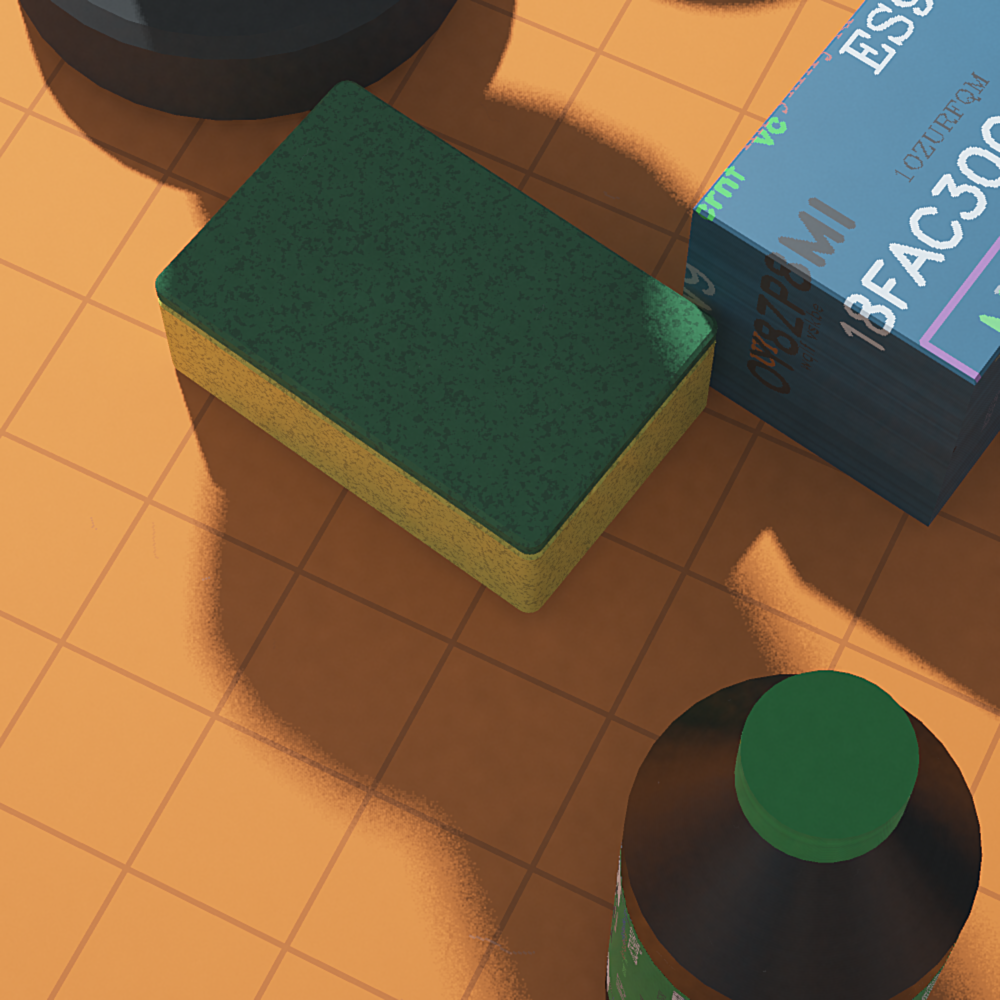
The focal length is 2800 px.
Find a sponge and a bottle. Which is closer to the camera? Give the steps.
Sponge: pixel (437, 342), depth ≈ 63.4 cm
Bottle: pixel (793, 850), depth ≈ 47.4 cm
Compare the depths: 47.4 < 63.4
Answer: bottle
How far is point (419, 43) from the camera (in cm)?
70.9
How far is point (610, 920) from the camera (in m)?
0.619
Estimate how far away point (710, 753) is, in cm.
50.1
